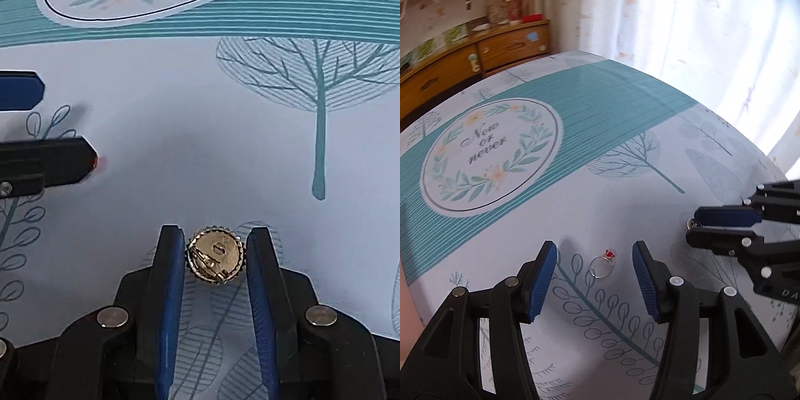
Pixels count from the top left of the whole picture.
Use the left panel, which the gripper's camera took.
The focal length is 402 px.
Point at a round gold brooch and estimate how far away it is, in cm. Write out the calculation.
Position in the image: (214, 256)
Edges: (215, 227), (215, 284)
Apparent size = 284 - 227 = 57 px
Real size ~ 1.9 cm
Distance from the camera = focal length * real size / apparent size = 402 * 1.9 / 57 = 13.4 cm
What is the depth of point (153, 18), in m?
0.226
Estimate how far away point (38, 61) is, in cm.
22.7
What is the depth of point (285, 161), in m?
0.156
